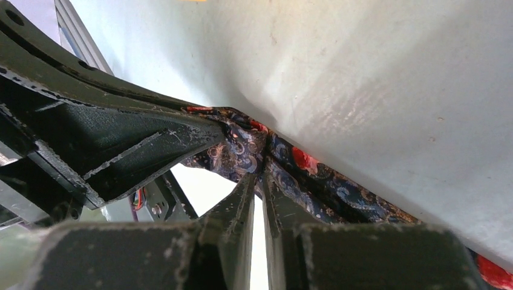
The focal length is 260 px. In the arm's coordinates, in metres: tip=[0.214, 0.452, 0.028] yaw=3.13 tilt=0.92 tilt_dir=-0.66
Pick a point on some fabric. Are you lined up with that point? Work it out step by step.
Fabric: at (253, 151)
Where the gripper would land, going straight down: (271, 169)
Offset right in the picture ≈ -0.009 m
Offset up in the picture ≈ 0.011 m
Picture right, in the arm's axes = (cos(yaw), sin(yaw)) = (cos(3.13), sin(3.13)) = (-1.000, 0.012)
Picture up, in the arm's axes = (-sin(yaw), cos(yaw)) = (-0.012, -1.000)
Move = offset right · picture right + offset up · picture up = -0.009 · (-1.000, 0.012) + 0.011 · (-0.012, -1.000) = (0.009, -0.011) m
Goal = tip + move = (0.214, 0.452) + (0.009, -0.011) = (0.223, 0.441) m
Distance to move = √(0.009² + (-0.011)²) = 0.014 m
Lined up (within 0.02 m)? 0.014 < 0.02, so yes
